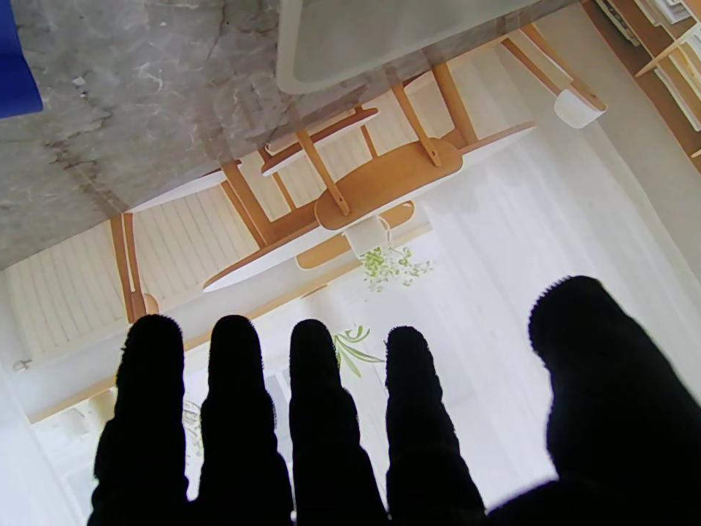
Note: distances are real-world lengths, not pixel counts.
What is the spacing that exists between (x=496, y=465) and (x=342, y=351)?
0.644 ft

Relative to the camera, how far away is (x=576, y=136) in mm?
450

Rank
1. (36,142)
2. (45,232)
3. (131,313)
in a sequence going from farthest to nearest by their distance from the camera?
(131,313) → (45,232) → (36,142)

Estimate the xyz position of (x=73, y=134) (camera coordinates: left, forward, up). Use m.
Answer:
(0.174, 0.248, 0.080)

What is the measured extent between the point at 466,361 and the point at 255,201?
0.977 feet

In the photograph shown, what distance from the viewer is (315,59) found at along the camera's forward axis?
0.226 m

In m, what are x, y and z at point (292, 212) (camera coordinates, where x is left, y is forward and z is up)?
(0.068, 0.465, 0.059)

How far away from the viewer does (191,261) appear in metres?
0.453

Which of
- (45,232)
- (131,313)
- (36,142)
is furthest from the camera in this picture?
(131,313)

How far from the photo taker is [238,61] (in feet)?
0.844

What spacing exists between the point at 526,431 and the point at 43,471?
510 mm

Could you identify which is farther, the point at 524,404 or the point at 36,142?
the point at 524,404

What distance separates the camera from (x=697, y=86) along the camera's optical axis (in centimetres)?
45.0

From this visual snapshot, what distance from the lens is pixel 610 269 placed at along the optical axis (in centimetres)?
42.4

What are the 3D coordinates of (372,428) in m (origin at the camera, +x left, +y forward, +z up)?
(-0.023, 0.420, -0.175)

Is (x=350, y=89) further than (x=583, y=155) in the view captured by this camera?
No

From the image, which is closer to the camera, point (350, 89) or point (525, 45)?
point (350, 89)

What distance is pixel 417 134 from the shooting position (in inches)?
18.26

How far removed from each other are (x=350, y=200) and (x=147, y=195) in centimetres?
22.2

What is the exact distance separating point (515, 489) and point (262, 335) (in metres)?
0.308

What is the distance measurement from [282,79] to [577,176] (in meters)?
0.370

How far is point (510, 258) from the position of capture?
43.3cm

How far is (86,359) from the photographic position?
0.428m
